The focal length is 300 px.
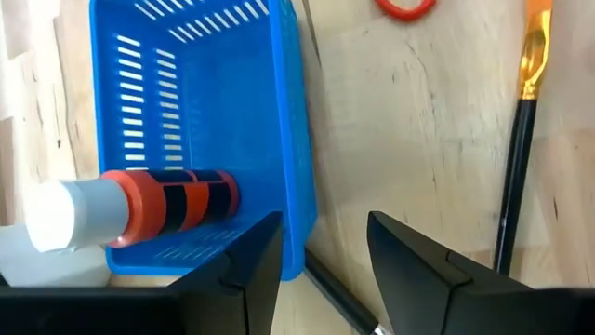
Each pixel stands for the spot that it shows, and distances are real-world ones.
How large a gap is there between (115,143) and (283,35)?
107mm

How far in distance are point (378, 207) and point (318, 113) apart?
0.063 meters

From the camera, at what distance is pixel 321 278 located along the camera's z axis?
0.546ft

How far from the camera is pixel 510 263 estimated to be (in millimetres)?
137

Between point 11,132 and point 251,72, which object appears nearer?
point 251,72

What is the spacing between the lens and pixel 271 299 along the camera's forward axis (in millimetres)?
81

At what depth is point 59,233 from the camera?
100 mm

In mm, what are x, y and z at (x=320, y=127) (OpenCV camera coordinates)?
(12, -24, 174)

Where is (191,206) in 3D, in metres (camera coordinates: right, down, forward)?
(-0.054, 0.018, 0.150)

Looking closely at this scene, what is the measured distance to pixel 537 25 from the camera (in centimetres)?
13.1

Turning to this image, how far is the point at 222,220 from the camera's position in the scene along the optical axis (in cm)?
18.1

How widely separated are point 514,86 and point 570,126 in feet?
0.094

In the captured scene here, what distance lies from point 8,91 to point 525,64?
0.423 meters

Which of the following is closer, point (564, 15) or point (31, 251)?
point (564, 15)

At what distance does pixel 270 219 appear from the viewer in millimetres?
99

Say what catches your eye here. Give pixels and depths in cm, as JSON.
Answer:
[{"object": "red-and-black bottle", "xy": [177, 202], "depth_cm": 14.1}]

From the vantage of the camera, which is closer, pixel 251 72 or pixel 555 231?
pixel 555 231

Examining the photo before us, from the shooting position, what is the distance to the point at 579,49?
0.427ft
